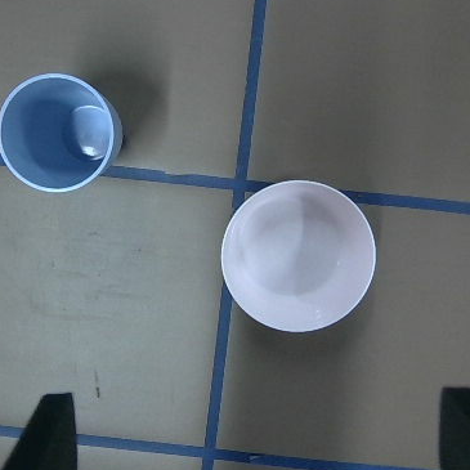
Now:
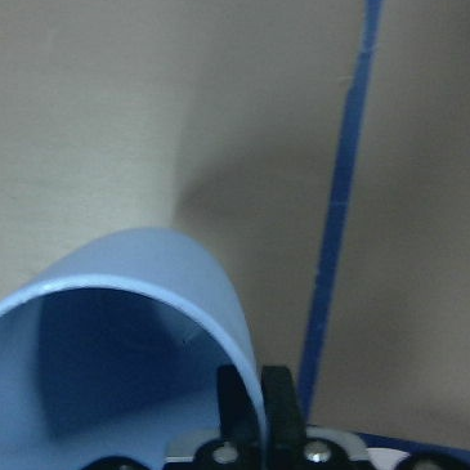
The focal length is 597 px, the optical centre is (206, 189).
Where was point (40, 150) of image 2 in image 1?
[70, 11]
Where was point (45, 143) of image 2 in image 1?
[73, 6]
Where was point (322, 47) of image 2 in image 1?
out of view
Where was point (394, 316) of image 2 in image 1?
[290, 106]
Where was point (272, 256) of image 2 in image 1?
[216, 73]
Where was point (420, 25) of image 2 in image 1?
out of view
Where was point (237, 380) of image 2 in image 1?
on the gripper
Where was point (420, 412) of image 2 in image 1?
[308, 165]
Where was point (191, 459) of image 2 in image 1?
on the gripper
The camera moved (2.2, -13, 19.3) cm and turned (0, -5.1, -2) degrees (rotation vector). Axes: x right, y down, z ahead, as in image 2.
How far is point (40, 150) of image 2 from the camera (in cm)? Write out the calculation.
In image 1: (70, 11)
Lens distortion: small
Without the rotation = (70, 11) rotated by (0, 5.1, 2) degrees = (131, 10)
Disparity in y = 10 - 150 = -140 px
Pixels from centre = 10 - 189 = -179 px
Depth = (focal length * move down - pixels from centre * move ahead) / disparity = (597 * (-13) - (-179) * 19.3) / (-140) = (-7761 - (-3454.7)) / (-140) = -4306.3 / (-140) = 30.8 cm
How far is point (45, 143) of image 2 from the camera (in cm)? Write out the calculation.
In image 1: (73, 6)
Lens distortion: small
Without the rotation = (73, 6) rotated by (0, 5.1, 2) degrees = (134, 5)
Disparity in y = 5 - 143 = -138 px
Pixels from centre = 5 - 189 = -184 px
Depth = (focal length * move down - pixels from centre * move ahead) / disparity = (597 * (-13) - (-184) * 19.3) / (-138) = (-7761 - (-3551.2)) / (-138) = -4209.8 / (-138) = 30.5 cm
